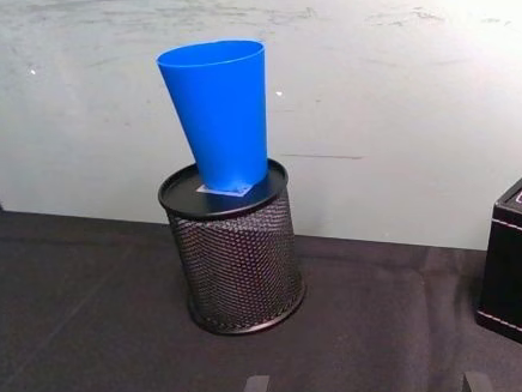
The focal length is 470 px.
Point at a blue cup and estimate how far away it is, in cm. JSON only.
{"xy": [214, 80], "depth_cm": 25.5}
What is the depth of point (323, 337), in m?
0.318
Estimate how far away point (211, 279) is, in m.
0.301
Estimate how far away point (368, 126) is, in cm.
62.4
